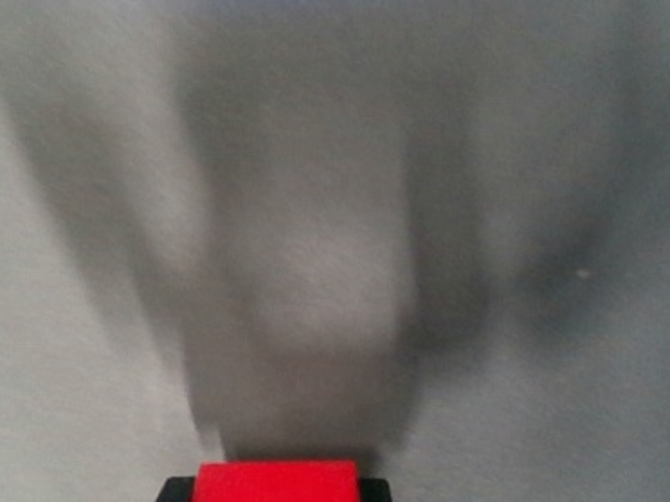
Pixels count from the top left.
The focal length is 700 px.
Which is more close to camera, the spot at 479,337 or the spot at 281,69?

the spot at 281,69

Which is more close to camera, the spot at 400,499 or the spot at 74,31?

the spot at 74,31

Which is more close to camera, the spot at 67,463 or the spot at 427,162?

the spot at 427,162

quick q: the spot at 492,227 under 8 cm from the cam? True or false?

false

